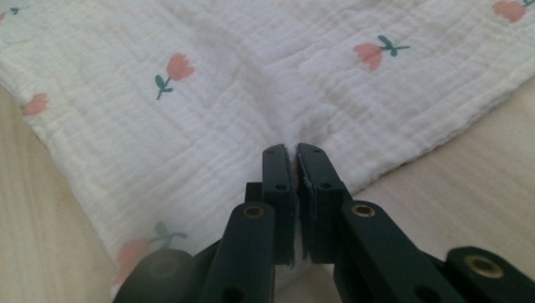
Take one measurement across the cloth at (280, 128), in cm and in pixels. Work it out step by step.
Real size ≈ 18.8 cm
Opposite edges: (33, 128), (466, 128)
Size in pixels = 466 - 33 = 433 px
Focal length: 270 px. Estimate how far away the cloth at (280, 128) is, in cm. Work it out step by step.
Distance = focal length * real size / size in pixels = 270 * 18.8 / 433 = 11.7 cm
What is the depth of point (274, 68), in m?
0.125
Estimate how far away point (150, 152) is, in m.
0.106
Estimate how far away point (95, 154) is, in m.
0.108
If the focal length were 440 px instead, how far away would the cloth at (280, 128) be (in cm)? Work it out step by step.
Distance = focal length * real size / size in pixels = 440 * 18.8 / 433 = 19.1 cm
